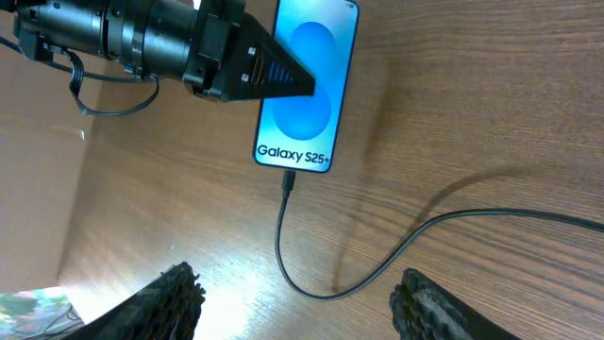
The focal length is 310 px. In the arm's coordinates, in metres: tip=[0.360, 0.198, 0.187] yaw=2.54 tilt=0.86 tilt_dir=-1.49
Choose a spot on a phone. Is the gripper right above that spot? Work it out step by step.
Phone: pixel (315, 23)
Going straight down, the gripper lands at: (443, 250)
Gap right in the picture ≈ -0.067 m
Gap up in the picture ≈ 0.189 m
Picture right, in the arm's axes = (cos(yaw), sin(yaw)) = (cos(2.54), sin(2.54)) = (-0.824, 0.566)
Picture up, in the arm's axes = (-sin(yaw), cos(yaw)) = (-0.566, -0.824)
Move = gap right · picture right + gap up · picture up = -0.067 · (-0.824, 0.566) + 0.189 · (-0.566, -0.824) = (-0.052, -0.194) m
Target = tip + move = (0.360, 0.198) + (-0.052, -0.194) = (0.308, 0.004) m
Distance to move = √((-0.052)² + (-0.194)²) = 0.201 m
Lined up (within 0.02 m)? 0.201 ≥ 0.02, so no
